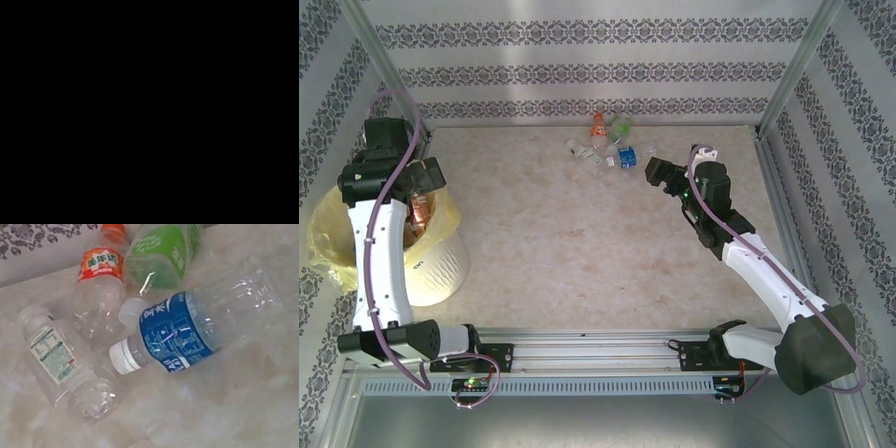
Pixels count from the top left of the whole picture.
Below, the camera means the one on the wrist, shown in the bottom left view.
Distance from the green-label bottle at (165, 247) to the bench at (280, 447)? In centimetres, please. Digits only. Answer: 21.4
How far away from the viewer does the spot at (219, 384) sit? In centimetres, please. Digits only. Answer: 40.1
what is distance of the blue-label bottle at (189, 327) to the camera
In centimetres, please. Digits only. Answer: 37.6
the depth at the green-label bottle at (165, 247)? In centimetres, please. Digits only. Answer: 45.1
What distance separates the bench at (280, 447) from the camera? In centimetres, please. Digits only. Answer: 35.1
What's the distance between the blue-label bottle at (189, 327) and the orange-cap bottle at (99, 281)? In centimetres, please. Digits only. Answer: 13.0
